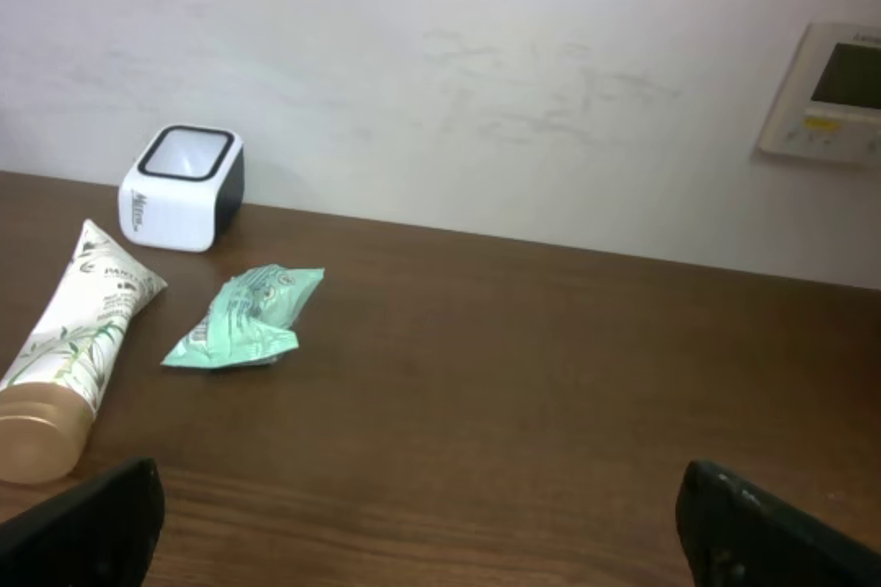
**Current distance from fingertips to the green packet?
1: 5.6 in
2: 11.0 in**
2: 11.0 in

**The gold cap is to the right of the end effector, true?
1: Yes
2: No**
2: No

**How far forward must the end effector still travel before its fingertips come level with the gold cap?
1: 2.6 in
2: 1.2 in
3: 5.4 in**
3: 5.4 in

